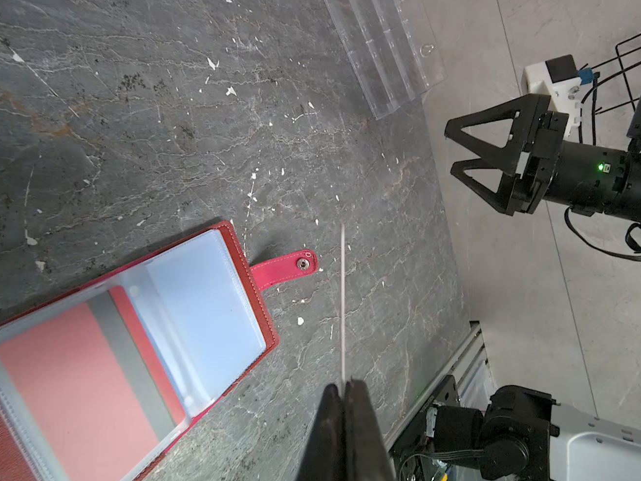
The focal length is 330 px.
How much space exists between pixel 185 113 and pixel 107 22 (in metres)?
0.068

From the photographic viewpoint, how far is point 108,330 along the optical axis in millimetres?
193

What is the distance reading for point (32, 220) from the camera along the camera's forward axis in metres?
0.182

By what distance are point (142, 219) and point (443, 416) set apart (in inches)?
16.20

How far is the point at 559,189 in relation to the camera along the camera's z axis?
0.288 m

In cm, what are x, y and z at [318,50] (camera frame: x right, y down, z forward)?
(-0.1, -22.6, 40.5)

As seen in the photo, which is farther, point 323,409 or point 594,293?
point 594,293

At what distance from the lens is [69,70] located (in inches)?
7.97

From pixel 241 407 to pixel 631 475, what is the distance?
0.372 meters

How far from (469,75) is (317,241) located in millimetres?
560

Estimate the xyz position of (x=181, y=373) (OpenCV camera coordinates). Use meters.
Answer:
(-0.085, 0.076, 0.217)

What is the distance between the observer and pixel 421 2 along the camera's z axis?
703mm

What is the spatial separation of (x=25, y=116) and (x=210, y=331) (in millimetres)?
154

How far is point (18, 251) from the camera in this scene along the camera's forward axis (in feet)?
0.583

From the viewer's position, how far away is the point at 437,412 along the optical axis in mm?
438

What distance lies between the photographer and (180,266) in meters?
0.228

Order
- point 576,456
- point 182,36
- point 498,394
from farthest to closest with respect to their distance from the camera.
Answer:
point 498,394 > point 576,456 > point 182,36

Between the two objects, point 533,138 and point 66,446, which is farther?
point 533,138

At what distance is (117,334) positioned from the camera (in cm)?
19.6

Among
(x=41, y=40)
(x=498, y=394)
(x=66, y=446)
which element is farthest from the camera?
(x=498, y=394)

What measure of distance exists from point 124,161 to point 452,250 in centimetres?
59.7

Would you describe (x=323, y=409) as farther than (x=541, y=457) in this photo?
No

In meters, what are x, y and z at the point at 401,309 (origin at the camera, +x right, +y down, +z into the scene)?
(0.116, 0.089, 0.457)
